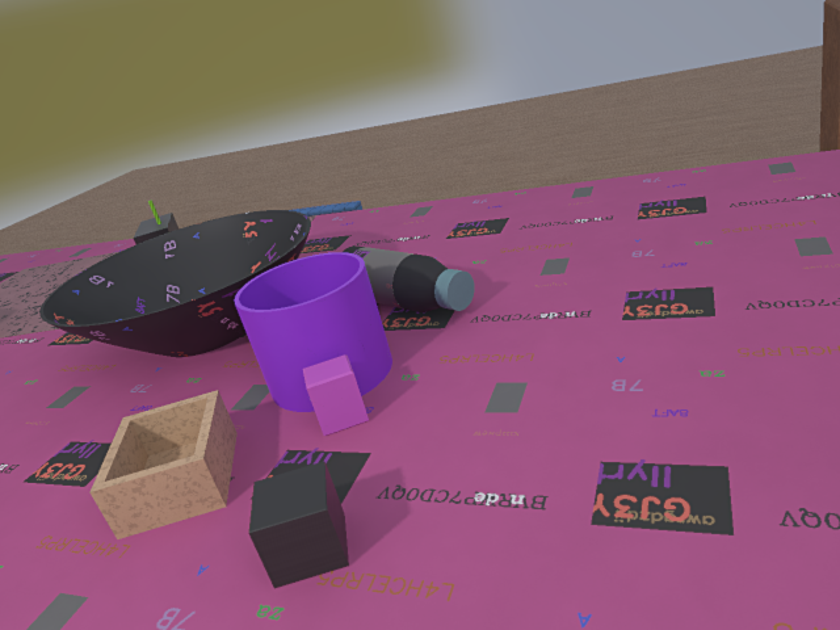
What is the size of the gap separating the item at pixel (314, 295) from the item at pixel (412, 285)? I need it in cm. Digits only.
1.7

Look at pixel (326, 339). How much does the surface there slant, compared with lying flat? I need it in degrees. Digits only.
90

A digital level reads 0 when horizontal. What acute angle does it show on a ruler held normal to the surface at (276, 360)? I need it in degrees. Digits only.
0

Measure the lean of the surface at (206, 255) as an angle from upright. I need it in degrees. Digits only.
45

